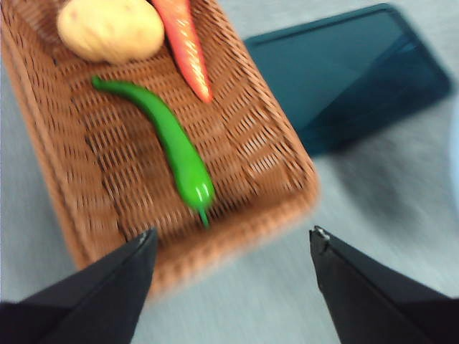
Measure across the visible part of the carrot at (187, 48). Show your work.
Physical span ≈ 2.8 cm
Opposite edges: (173, 54), (200, 43)
Apparent span = √((200 − 173)² + (54 − 43)²) = 29 px
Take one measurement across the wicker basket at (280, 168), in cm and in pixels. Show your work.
Physical span ≈ 19.8 cm
Opposite edges: (39, 161), (265, 83)
Apparent span = √((265 − 39)² + (161 − 83)²) = 239 px
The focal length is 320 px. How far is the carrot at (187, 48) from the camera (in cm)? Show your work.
Distance from the camera = focal length × physical span / apparent span = 320 × 2.8 / 29 = 30.9 cm
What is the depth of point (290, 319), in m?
0.293
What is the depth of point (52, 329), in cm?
6.8
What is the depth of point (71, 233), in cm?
22.2
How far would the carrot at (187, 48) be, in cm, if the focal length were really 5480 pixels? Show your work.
Distance from the camera = focal length × physical span / apparent span = 5480 × 2.8 / 29 = 529.1 cm
